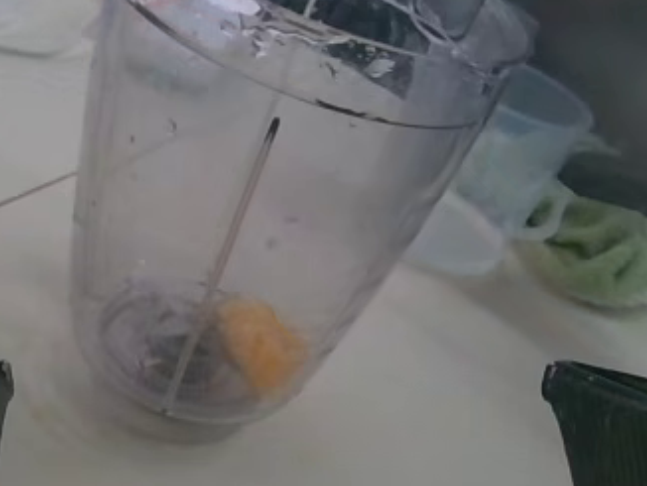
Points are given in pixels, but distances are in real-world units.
Between the point at <227, 451> and the point at <384, 52>, the distance is seven inches.
The range from the camera to the point at <384, 52> is eight inches.
From the lens, the point at <219, 116> is about eight inches away.
Depth-wise, of the point at <32, 352> and the point at <0, 401>, the nearer is the point at <0, 401>.
Measured from the camera, the closer of the point at <227, 451> and the point at <455, 276> is the point at <227, 451>.
The camera is separated from the point at <584, 314> by twenty inches.
